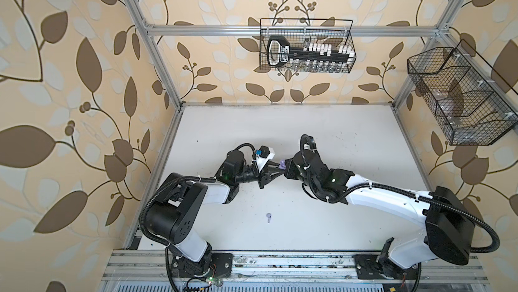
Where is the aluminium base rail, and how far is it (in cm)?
(448, 267), 76.4 cm
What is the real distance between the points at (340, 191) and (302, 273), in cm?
36.9
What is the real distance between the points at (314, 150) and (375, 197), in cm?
24.6
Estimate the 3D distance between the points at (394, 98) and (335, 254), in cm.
86.2
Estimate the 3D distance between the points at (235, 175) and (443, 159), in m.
0.841
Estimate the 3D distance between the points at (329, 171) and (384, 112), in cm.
74.3
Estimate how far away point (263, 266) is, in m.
0.765
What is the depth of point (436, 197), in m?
0.458
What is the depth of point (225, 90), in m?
1.203
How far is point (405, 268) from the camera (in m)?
0.618
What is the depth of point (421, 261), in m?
0.558
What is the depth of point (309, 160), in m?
0.607
